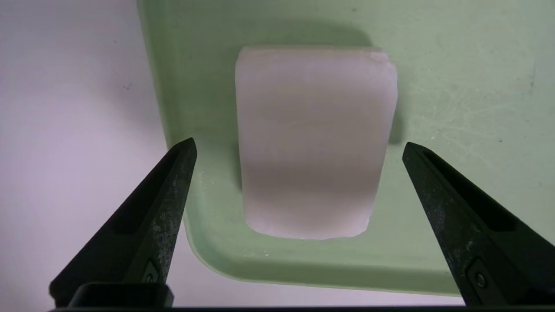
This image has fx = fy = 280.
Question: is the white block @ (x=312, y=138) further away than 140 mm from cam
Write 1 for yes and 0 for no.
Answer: 0

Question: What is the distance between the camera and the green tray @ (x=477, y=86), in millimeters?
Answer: 120 mm from the camera.

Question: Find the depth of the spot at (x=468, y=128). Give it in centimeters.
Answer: It's 12.9 cm away.

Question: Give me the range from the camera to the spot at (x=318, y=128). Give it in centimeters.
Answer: Depth: 10.7 cm.

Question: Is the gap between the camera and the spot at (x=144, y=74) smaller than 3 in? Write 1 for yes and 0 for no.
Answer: 0

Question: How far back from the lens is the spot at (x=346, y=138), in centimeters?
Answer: It's about 10.8 cm away.

